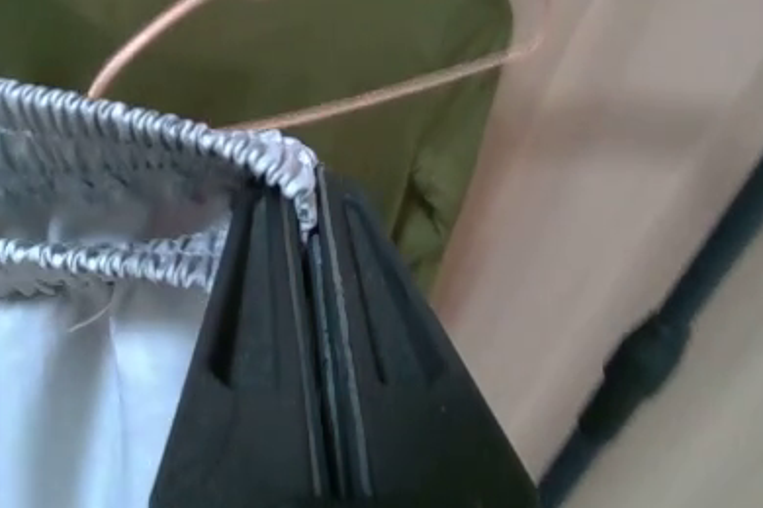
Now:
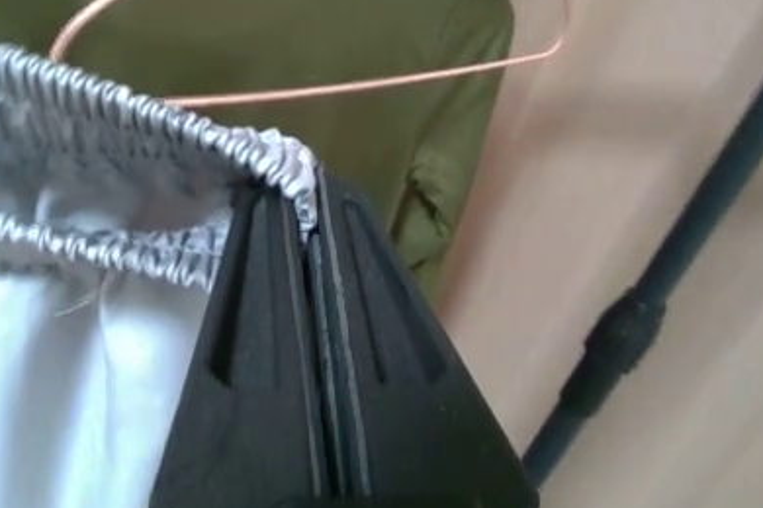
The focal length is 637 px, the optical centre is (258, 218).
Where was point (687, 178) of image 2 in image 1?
[710, 191]
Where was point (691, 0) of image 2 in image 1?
[715, 6]
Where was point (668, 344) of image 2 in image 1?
[689, 363]
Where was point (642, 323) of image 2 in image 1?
[666, 346]
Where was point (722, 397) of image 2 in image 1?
[747, 419]
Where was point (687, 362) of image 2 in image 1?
[709, 382]
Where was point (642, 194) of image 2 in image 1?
[663, 207]
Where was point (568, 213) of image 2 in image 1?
[584, 227]
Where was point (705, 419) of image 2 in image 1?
[728, 441]
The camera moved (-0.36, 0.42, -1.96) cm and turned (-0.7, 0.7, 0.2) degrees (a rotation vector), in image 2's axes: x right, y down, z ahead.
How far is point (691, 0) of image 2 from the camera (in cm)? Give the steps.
Match in image 1: (715, 6)
Lens distortion: small
Without the rotation = (715, 6) rotated by (0.7, -0.7, -0.2) degrees = (704, -2)
Parallax in x = 704 - 691 = 13 px
Pixels from centre = 704 - 258 = 446 px
Depth = (focal length * move right - pixels from centre * move ahead) / parallax = (637 * (-0.36) - 446 * (-1.96)) / 13 = (-229.32 - (-874.16)) / 13 = 644.84 / 13 = 49.6 cm
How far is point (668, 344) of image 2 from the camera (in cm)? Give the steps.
Match in image 1: (689, 363)
Lens distortion: small
Without the rotation = (689, 363) rotated by (0.7, -0.7, -0.2) degrees = (677, 352)
Parallax in x = 677 - 668 = 9 px, too small to triangulate
Estimated depth ≈ 65.9 cm
